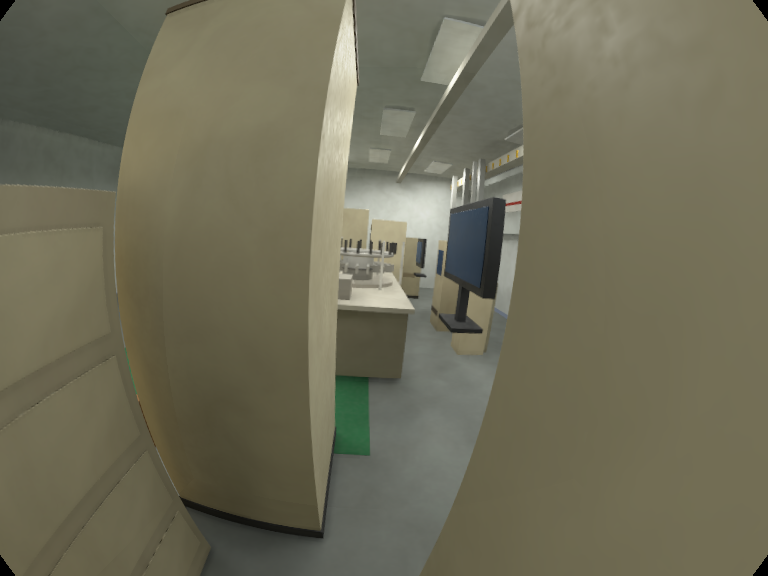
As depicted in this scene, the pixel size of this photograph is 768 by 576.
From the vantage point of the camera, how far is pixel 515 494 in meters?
0.144

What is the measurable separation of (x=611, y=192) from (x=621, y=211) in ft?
0.039

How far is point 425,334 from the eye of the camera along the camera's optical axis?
4578mm

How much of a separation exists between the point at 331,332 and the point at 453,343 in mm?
2875

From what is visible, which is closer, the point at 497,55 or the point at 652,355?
the point at 652,355

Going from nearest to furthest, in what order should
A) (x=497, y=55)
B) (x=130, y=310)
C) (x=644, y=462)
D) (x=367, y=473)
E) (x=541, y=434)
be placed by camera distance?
(x=644, y=462), (x=541, y=434), (x=130, y=310), (x=367, y=473), (x=497, y=55)

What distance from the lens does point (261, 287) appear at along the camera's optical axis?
0.811 m

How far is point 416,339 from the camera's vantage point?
4318 millimetres

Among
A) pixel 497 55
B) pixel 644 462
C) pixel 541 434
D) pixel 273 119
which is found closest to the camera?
pixel 644 462

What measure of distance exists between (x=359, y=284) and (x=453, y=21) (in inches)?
123.21

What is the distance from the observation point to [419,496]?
143.6cm

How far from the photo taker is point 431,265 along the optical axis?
8.866 meters

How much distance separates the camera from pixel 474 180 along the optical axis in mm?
5010

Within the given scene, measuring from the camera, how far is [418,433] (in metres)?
2.102

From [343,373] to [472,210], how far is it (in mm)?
2061

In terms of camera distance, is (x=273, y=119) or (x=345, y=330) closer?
(x=273, y=119)

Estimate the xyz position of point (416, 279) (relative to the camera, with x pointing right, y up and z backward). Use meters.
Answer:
(0.830, 0.217, -7.163)

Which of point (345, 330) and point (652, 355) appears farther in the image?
point (345, 330)

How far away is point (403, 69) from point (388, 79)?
32.8 centimetres

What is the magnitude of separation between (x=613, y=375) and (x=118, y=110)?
5895 millimetres

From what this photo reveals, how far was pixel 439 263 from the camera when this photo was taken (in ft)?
15.893

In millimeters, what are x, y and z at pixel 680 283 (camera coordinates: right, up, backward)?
(108, 2, -61)

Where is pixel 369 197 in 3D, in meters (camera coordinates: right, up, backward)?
(-0.446, 2.781, -8.355)
